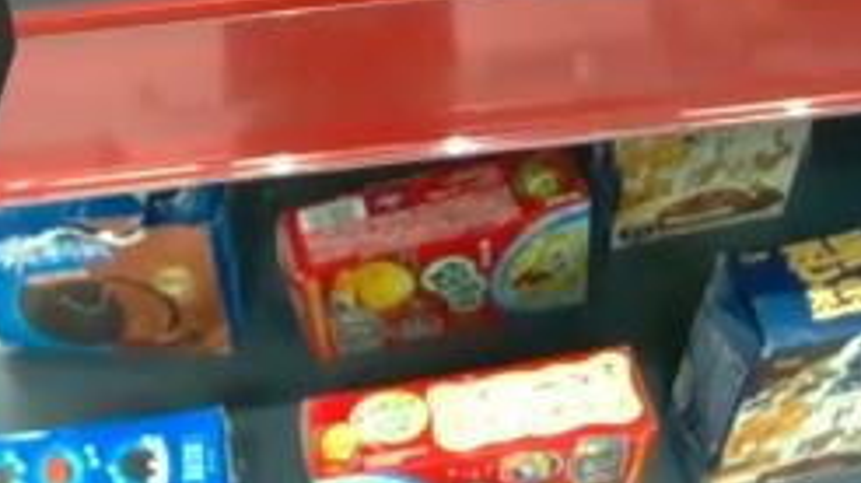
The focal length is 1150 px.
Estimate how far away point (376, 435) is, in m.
0.462
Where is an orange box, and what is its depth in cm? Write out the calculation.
Location: (460, 453)
Edge pixels: (313, 480), (654, 423)
Size in the image = sqrt((654 - 313)^2 + (480 - 423)^2) = 346 px
Physical size: about 14.0 cm
Distance = focal length * physical size / size in the image = 1150 * 14.0 / 346 = 46.5 cm
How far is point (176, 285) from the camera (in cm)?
53.5
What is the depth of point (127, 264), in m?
0.528
